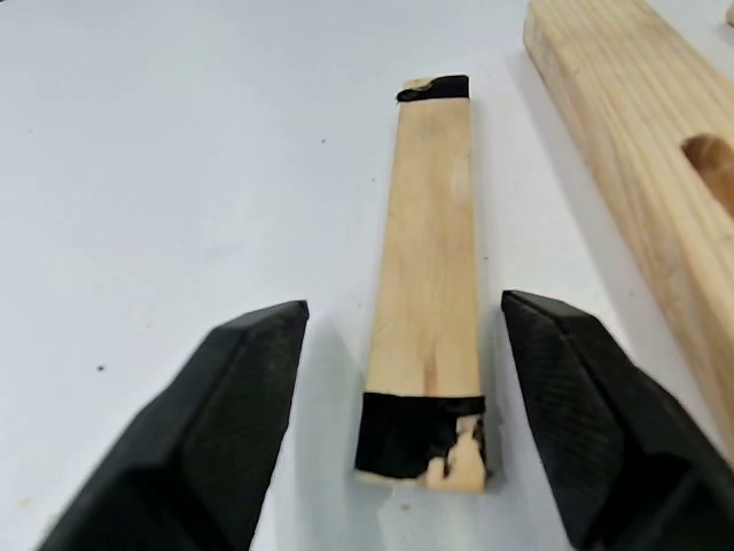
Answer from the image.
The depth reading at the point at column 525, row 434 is 0.091 metres.
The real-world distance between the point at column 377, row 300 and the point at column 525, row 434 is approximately 0.054 metres.
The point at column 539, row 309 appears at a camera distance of 0.076 metres.
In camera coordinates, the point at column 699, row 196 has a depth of 0.090 metres.
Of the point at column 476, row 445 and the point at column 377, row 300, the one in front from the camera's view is the point at column 476, row 445.
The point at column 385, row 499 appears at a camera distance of 0.088 metres.
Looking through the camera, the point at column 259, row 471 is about 0.069 metres away.
